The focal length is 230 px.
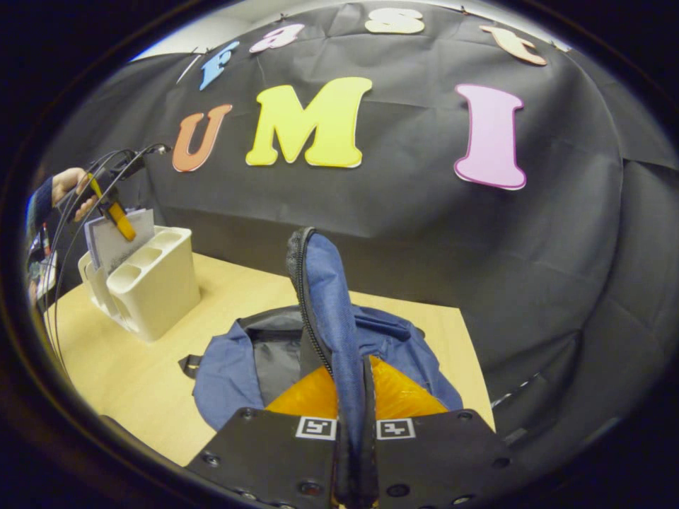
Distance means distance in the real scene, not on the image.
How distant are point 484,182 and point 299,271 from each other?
45.0 cm

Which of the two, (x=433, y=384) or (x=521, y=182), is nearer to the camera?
(x=433, y=384)

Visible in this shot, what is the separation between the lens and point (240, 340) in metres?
0.356

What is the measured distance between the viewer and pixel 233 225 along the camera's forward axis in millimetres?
672

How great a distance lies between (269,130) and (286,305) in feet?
1.798

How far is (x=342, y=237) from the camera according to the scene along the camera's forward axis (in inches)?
22.01

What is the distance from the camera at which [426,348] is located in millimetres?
352

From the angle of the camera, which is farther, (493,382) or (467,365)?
(493,382)

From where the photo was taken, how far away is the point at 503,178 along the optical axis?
37.2 cm

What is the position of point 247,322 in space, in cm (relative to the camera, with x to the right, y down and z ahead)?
(-17.0, 13.5, 38.3)

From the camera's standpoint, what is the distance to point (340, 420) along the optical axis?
0.069 metres

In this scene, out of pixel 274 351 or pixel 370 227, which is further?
pixel 370 227

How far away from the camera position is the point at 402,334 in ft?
1.215

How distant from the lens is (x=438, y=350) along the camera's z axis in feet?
1.332

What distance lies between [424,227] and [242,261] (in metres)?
0.554

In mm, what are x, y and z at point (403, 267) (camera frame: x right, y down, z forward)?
(154, 33, 544)

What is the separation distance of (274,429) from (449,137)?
0.560 metres

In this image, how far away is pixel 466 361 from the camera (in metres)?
0.373

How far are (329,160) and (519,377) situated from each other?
89.6cm

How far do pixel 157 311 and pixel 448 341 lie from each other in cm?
62.0

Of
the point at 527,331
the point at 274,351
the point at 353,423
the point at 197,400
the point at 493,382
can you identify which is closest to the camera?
the point at 353,423

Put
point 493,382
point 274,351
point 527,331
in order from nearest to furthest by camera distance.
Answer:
point 274,351 → point 527,331 → point 493,382

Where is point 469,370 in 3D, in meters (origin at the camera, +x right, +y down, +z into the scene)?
(0.253, 0.253, 0.348)
